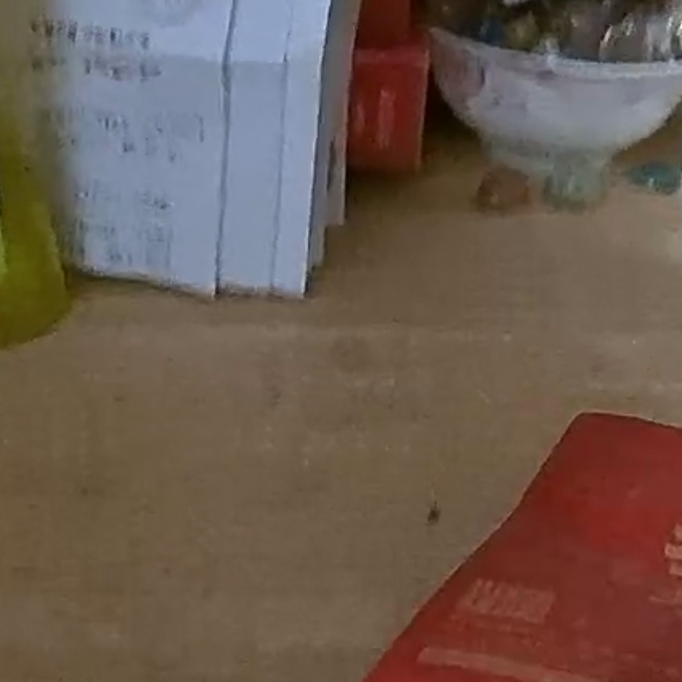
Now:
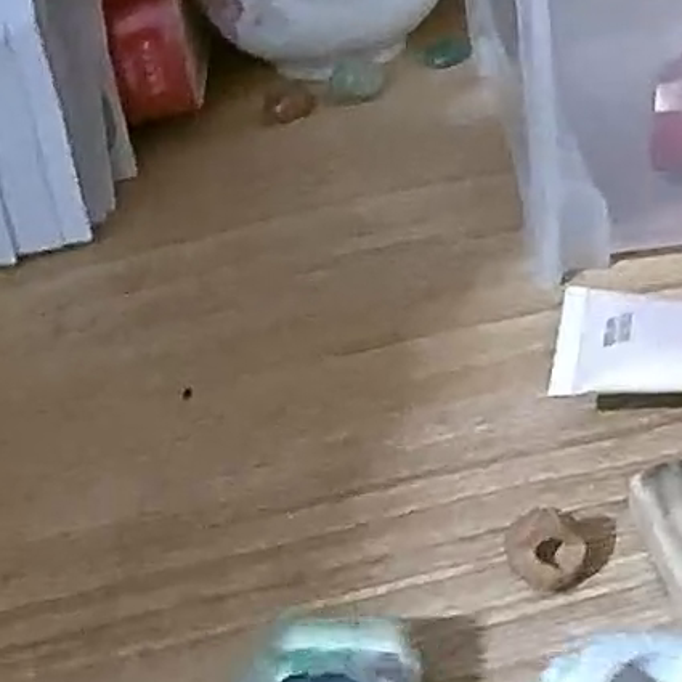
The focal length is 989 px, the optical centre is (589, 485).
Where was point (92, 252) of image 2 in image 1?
[303, 308]
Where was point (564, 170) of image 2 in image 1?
out of view
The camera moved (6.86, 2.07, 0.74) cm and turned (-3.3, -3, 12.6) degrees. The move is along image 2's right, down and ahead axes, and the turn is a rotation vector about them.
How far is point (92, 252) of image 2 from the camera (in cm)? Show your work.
Match in image 1: (303, 308)
Lens distortion: too large to triangulate
Estimated depth ≈ 25.7 cm
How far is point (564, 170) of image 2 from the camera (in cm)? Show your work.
Match in image 1: out of view, so can't triangulate
Estimated depth ≈ 21.1 cm
